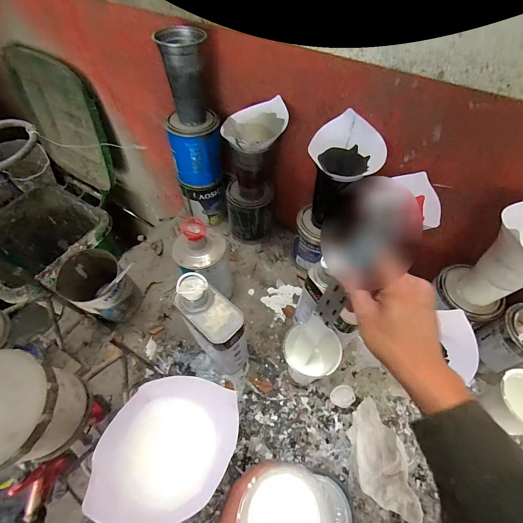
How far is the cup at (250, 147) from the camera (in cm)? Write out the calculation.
Edge pixels: (255, 104), (254, 199)
Actual span ≈ 18.4 cm
Apparent span = √((255 − 254)² + (199 − 104)²) = 95 px
Focal length ≈ 280 px
Depth = focal length × actual span / apparent span = 280 × 18.4 / 95 = 54.2 cm
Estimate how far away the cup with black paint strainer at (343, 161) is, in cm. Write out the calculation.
Edge pixels: (311, 217), (386, 144)
Actual span ≈ 18.8 cm
Apparent span = √((386 − 311)² + (217 − 144)²) = 105 px
Depth = focal length × actual span / apparent span = 280 × 18.8 / 105 = 50.1 cm
